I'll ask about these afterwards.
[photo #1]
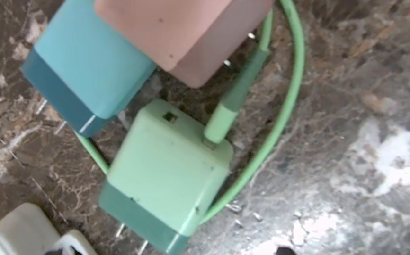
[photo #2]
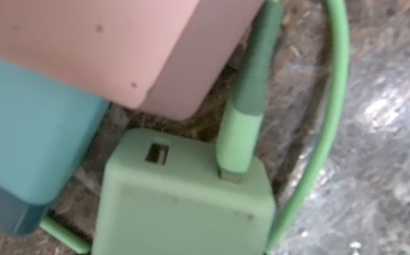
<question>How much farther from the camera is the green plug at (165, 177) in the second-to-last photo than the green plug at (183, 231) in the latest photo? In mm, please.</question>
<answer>44 millimetres</answer>
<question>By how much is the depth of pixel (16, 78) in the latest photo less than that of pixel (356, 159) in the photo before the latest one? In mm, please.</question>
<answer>71 millimetres</answer>
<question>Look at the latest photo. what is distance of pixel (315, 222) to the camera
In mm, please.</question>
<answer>approximately 104 millimetres</answer>
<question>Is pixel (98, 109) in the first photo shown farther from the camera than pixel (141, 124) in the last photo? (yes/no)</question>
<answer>yes</answer>
